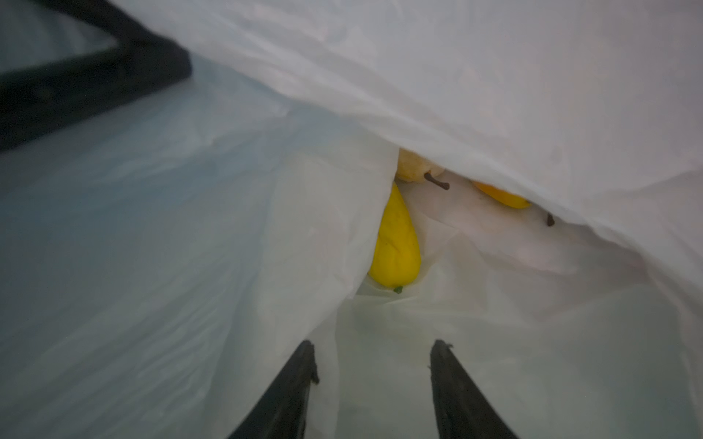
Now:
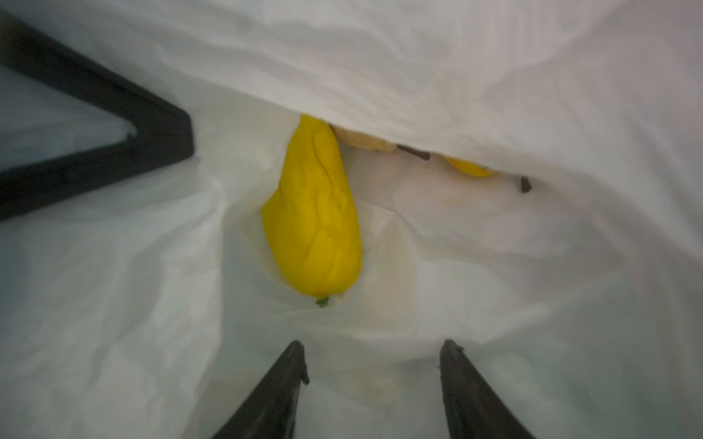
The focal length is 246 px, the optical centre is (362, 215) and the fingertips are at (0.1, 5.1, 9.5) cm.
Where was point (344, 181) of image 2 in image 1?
[403, 203]
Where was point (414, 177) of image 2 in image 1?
[468, 207]
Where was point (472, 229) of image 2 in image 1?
[513, 250]
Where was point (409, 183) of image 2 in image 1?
[464, 211]
